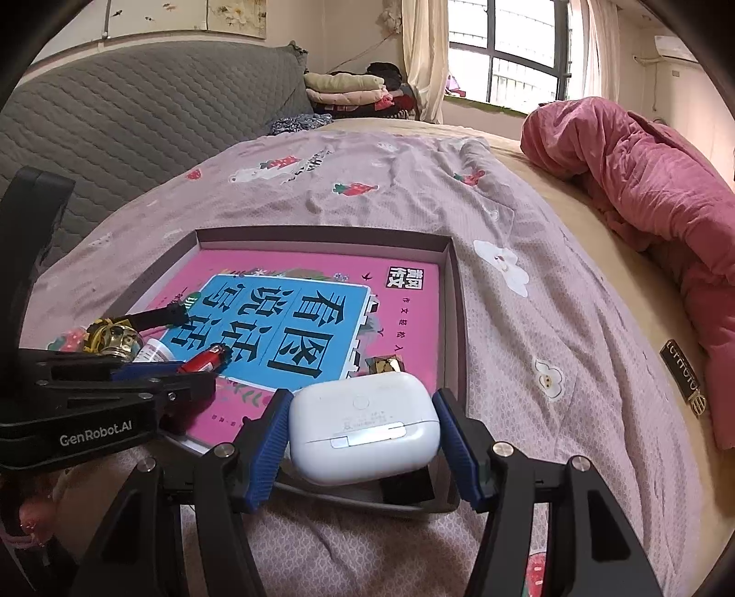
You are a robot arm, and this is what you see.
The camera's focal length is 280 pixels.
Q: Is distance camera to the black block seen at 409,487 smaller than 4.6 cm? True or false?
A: false
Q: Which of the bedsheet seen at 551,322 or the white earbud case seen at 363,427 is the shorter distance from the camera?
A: the white earbud case
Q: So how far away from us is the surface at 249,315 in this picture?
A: 22.0 cm
